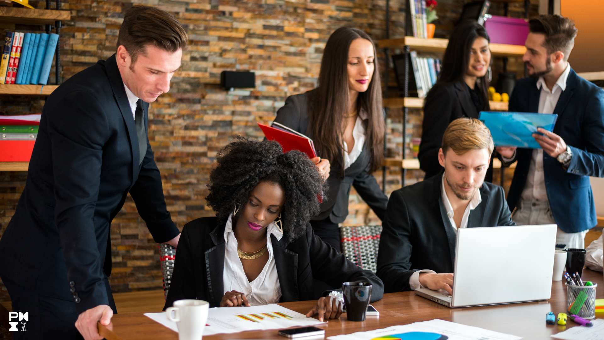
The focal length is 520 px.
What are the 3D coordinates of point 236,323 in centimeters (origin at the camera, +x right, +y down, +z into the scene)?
(-17, 39, 132)

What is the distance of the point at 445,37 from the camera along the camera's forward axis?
4.25m

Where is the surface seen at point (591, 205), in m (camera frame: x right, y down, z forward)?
(1.48, 0.18, 2.66)

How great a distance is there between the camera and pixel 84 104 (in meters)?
1.49

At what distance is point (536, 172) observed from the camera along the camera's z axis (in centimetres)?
271

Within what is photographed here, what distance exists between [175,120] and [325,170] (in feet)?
5.48

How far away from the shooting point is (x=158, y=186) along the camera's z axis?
2.01 meters

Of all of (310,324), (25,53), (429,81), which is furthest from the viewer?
(429,81)

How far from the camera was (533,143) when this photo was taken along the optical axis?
97.5 inches

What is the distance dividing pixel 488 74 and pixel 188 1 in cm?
221

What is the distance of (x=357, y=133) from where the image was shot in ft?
8.35

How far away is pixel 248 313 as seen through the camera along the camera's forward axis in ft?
4.66

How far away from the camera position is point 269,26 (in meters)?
3.75

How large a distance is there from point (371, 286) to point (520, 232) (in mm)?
496

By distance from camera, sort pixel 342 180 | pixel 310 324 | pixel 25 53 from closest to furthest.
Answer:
pixel 310 324
pixel 342 180
pixel 25 53

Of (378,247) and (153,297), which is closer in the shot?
(378,247)

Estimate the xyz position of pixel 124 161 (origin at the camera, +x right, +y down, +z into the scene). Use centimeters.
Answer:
(-56, -3, 165)

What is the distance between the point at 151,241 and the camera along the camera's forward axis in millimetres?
3516

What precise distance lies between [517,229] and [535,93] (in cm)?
155

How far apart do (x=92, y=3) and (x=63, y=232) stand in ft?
7.85

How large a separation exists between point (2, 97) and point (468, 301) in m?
2.95

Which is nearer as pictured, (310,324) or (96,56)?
(310,324)

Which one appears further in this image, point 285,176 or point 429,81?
point 429,81
